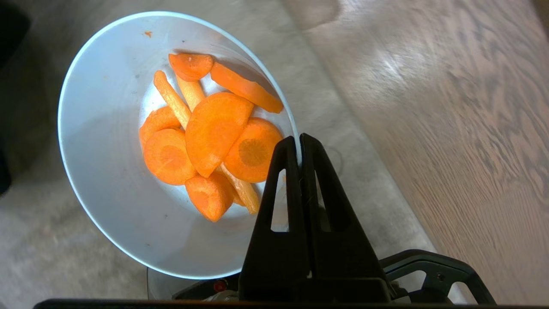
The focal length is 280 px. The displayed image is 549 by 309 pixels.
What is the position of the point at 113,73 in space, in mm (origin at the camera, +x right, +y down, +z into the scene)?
(-87, -44, 147)

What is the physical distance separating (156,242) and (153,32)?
0.370 ft

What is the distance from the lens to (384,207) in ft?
2.527

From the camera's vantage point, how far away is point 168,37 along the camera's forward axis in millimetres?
138

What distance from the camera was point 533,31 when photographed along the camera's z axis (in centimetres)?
59.4

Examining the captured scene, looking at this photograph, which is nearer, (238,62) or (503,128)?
(238,62)

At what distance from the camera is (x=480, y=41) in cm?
60.5

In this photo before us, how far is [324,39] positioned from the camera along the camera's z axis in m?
0.671

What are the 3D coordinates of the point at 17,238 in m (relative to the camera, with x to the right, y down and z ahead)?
(-0.905, 0.291, 0.961)

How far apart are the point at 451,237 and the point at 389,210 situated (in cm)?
18.0

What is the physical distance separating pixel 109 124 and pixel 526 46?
0.811 metres

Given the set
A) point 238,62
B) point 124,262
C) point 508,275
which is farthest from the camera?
point 124,262

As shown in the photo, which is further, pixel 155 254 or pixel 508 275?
pixel 508 275

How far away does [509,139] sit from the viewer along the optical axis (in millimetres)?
651

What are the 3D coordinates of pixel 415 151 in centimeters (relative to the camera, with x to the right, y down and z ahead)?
(35.7, -1.1, 69.6)

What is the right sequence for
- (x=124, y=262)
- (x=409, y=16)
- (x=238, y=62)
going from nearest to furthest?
(x=238, y=62), (x=409, y=16), (x=124, y=262)

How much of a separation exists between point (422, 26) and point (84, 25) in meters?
0.869

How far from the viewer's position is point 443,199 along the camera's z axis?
716mm

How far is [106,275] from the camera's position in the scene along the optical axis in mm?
951

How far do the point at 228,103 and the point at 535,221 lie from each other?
0.902m

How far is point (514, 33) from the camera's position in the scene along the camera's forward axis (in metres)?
0.593

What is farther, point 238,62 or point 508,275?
point 508,275

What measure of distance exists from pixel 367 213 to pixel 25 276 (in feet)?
4.024
